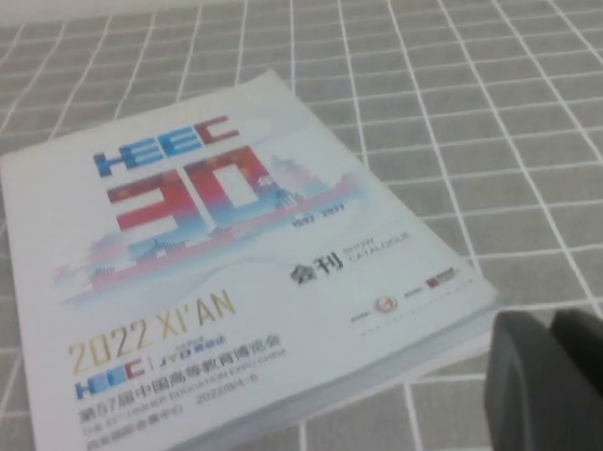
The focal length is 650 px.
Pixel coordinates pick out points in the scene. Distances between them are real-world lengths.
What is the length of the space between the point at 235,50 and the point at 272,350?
394 mm

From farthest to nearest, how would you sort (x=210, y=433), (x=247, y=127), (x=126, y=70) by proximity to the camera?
1. (x=126, y=70)
2. (x=247, y=127)
3. (x=210, y=433)

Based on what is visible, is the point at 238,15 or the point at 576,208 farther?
the point at 238,15

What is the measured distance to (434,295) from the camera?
31.5cm

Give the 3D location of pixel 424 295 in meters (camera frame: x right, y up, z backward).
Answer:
(0.059, -0.034, -0.316)

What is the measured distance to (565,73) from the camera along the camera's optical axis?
52.1cm

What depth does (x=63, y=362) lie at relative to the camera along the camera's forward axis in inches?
12.14

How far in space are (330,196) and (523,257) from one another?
4.42 inches

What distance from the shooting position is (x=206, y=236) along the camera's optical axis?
1.218 ft

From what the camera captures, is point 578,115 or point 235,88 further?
point 235,88

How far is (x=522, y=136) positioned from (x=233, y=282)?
0.237m

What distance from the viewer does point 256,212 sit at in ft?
1.259

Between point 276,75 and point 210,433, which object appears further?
point 276,75

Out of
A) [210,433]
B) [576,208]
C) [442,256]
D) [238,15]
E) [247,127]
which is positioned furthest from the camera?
[238,15]

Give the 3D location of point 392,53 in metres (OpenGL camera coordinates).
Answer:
(0.080, 0.151, -0.582)

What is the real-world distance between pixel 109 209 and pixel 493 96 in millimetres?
294

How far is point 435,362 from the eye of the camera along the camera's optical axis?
0.304 metres

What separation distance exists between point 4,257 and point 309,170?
0.197 m

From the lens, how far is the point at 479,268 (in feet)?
1.163

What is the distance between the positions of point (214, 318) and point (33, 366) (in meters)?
0.088

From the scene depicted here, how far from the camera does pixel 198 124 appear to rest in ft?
1.555

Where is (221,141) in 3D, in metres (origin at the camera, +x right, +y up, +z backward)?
(-0.055, 0.058, -0.452)

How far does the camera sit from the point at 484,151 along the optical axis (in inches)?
17.49
